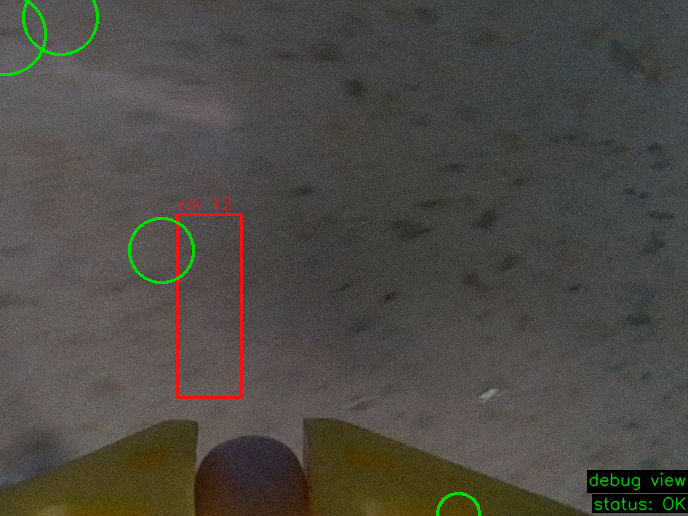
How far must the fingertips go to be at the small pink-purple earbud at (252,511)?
I estimate 1.5 centimeters.
